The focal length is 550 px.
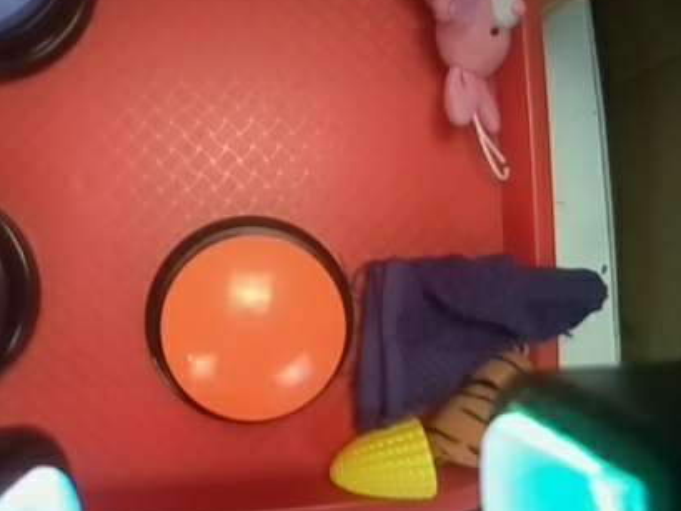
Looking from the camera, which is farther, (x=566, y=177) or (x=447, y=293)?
(x=566, y=177)

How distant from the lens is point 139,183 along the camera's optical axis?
233 millimetres

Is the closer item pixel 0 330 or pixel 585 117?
pixel 0 330

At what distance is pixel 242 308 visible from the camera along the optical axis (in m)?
0.206

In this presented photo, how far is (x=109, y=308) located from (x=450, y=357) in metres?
0.148

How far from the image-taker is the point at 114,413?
0.752 ft

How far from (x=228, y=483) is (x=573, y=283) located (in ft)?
0.570

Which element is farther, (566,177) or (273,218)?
(566,177)

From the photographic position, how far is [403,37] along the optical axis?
0.259m

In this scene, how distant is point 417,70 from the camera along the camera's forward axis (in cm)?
26.0

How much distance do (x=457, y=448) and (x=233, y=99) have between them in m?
0.177

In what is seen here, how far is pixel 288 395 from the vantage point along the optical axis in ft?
0.693

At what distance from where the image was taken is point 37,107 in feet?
0.738

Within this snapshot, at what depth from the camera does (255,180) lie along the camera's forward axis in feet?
0.797

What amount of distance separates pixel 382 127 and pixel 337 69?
0.110 feet

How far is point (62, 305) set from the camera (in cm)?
22.5

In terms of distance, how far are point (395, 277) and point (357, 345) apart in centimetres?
3.7

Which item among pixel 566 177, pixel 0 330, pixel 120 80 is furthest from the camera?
pixel 566 177

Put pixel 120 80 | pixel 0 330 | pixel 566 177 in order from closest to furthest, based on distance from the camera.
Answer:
pixel 0 330 < pixel 120 80 < pixel 566 177

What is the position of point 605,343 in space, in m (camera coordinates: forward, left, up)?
(0.282, -0.133, -0.044)

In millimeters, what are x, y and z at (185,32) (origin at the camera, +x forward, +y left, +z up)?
(239, 68, 100)

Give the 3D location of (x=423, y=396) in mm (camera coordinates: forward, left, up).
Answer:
(235, -35, -60)

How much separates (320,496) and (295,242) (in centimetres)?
11.4
